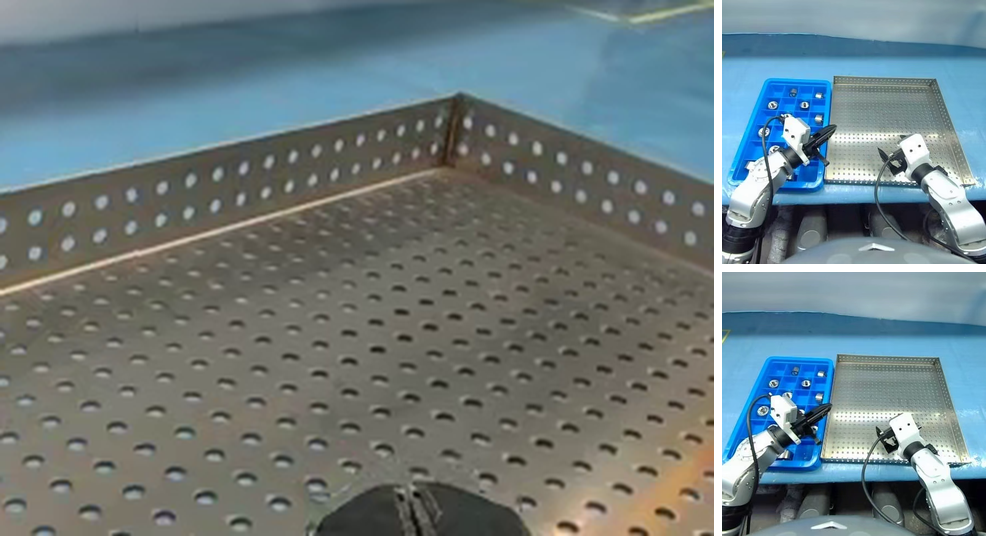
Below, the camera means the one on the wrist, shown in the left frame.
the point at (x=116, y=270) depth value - 432 mm
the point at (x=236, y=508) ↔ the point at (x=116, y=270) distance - 154 mm
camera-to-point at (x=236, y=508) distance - 310 mm
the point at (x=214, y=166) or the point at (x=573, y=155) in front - the point at (x=214, y=166)
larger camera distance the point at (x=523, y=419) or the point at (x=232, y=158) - the point at (x=232, y=158)
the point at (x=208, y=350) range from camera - 387 mm
